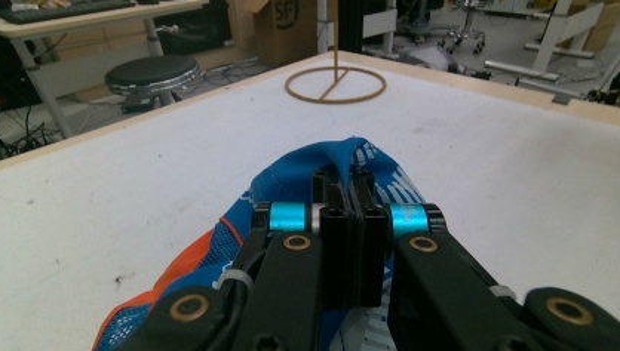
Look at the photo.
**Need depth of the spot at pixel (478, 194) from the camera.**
28.2cm

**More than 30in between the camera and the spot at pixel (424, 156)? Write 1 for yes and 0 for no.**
0

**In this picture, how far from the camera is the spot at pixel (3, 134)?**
180.8cm

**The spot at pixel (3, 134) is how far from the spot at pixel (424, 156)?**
237.9cm

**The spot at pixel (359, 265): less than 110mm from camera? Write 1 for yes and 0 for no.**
1

